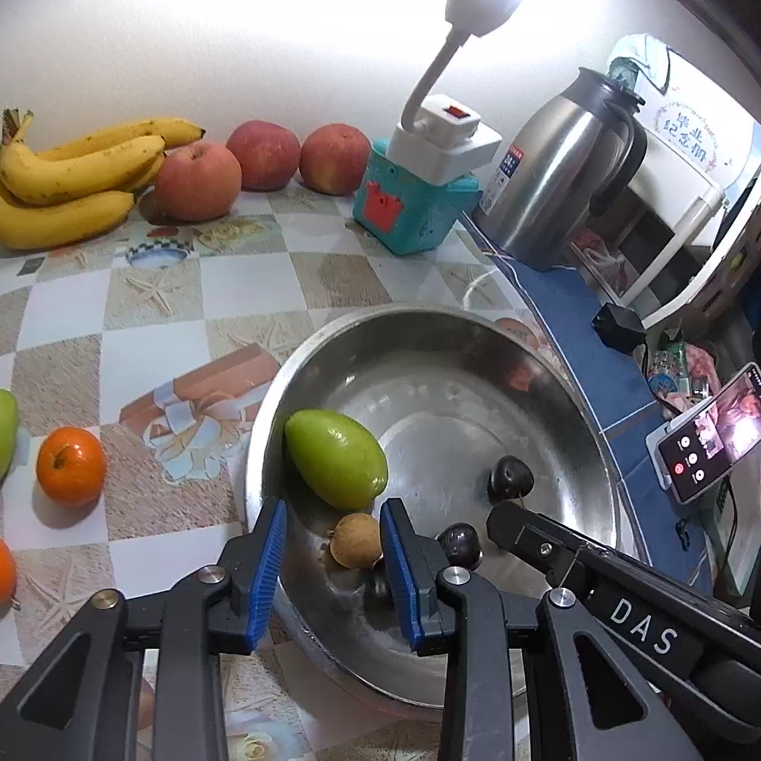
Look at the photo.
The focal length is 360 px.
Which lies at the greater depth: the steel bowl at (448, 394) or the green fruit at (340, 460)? Farther: the steel bowl
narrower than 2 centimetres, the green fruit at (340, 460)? No.
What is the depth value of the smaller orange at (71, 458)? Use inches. About 5.0 inches.
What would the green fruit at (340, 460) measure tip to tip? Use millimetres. I'd put the green fruit at (340, 460) at 52 millimetres.
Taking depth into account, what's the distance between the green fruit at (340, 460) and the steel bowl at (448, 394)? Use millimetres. About 109 millimetres, straight-line.
